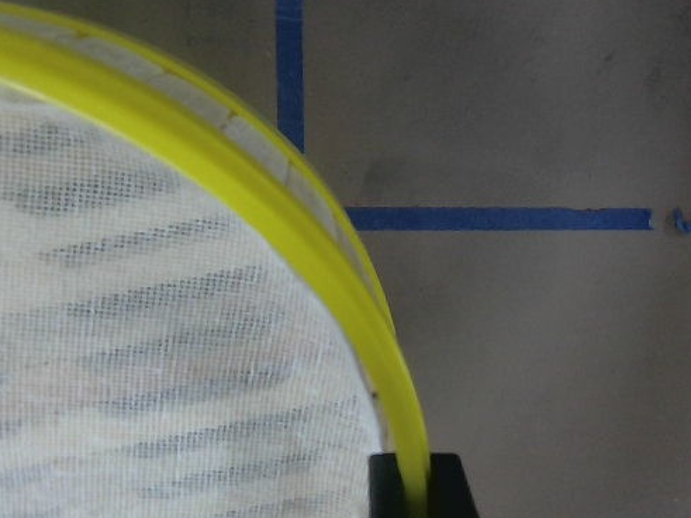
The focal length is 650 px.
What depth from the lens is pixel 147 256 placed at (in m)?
0.178

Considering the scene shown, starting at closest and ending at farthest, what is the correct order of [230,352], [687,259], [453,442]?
[230,352], [687,259], [453,442]

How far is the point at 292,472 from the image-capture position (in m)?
0.198

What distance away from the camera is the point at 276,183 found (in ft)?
0.442

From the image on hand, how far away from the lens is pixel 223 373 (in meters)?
0.192

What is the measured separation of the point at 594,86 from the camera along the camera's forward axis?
0.841 feet

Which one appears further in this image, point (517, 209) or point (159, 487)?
point (517, 209)

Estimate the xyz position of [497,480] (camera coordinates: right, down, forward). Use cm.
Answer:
(7.6, 11.1, 32.6)

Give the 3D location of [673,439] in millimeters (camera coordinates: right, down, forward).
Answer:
(166, 92, 324)

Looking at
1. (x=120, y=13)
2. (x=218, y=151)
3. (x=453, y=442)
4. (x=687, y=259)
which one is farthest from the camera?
(x=453, y=442)

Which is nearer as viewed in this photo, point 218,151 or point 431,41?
point 218,151

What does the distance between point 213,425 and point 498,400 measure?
0.159 m

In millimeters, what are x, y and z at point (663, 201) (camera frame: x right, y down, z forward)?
(138, -25, 276)

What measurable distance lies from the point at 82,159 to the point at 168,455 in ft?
0.304

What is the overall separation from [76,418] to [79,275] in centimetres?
4.5

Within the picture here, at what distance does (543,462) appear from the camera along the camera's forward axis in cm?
32.3

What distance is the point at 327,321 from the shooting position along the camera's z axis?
0.174 meters

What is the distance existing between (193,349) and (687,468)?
275 mm

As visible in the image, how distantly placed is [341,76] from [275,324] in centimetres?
11.2

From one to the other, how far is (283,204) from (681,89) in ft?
0.667

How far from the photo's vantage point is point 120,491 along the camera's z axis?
20.4 centimetres

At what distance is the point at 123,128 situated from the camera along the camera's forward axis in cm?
12.6

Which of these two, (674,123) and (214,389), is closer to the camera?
(214,389)
